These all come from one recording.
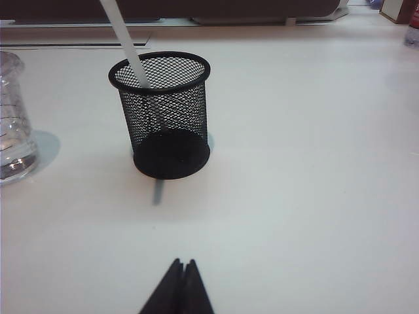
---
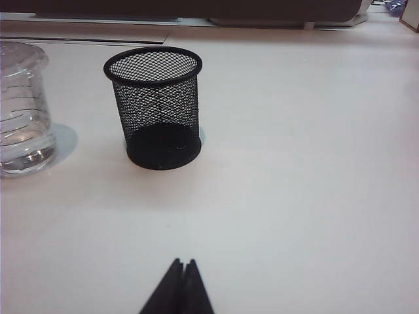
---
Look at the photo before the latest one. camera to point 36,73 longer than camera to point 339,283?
yes
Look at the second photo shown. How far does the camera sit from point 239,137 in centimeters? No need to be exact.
~36 centimeters
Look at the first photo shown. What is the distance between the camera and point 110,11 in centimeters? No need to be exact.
~17 centimeters
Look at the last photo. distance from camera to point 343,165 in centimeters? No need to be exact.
~32 centimeters
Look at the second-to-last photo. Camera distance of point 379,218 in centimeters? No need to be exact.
~26 centimeters
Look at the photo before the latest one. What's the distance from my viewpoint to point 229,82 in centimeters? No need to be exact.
~48 centimeters
